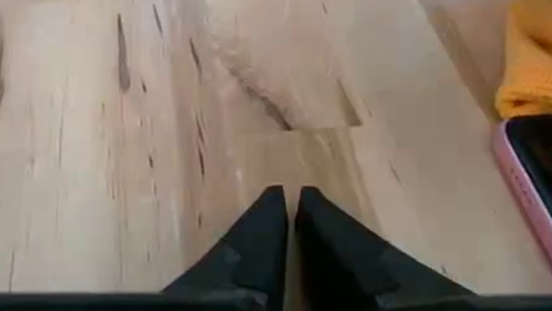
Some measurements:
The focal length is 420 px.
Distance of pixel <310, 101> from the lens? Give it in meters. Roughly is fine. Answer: 0.13 m.
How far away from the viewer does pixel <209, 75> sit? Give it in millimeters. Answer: 132 mm.
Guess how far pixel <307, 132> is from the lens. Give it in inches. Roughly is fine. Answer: 5 in.
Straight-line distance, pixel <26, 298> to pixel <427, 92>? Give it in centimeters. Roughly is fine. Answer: 13 cm.
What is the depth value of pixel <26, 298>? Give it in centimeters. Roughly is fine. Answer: 3 cm.
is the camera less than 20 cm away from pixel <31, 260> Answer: Yes.
